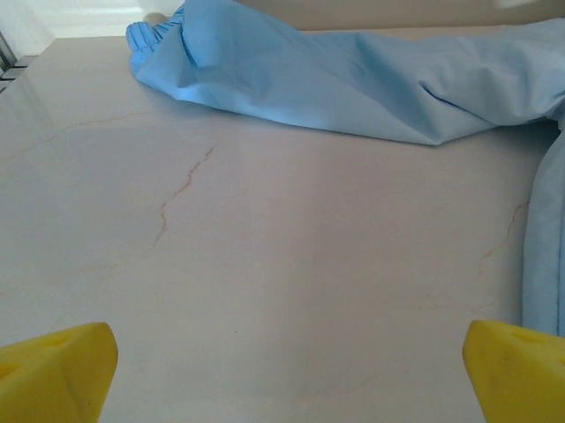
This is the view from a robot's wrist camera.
Tell me the depth offset from point 500,272 to point 41,206.
3.6 cm.
What is the depth value of point 361,159?
24.5 cm.
How much further away from here is point 473,216 than point 537,302?
5.0 cm.
Where along the depth axis is point 198,293, counting from the camera?
17.6 cm.
distance from camera to point 149,347?
15.7 cm.
Tell me the distance between point 537,302 and point 473,216.
6.4 cm.
How far is point 361,159 located from point 41,206?
21.3 cm.
